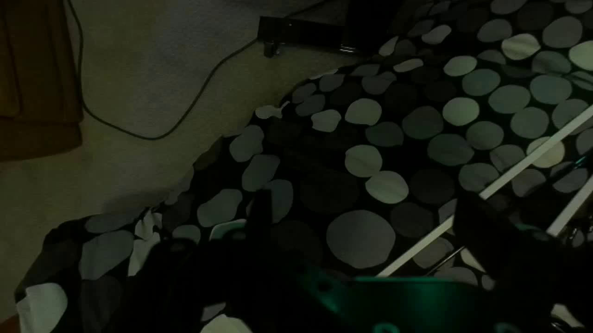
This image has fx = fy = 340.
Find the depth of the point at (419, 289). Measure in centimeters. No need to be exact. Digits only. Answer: 9
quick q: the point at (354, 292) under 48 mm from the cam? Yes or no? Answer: no
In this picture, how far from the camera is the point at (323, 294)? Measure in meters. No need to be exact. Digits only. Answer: 0.08
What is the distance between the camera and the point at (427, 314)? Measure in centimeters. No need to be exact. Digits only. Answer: 8
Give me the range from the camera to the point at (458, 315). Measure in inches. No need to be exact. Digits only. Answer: 3
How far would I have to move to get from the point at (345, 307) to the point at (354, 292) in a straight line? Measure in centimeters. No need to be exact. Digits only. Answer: 1
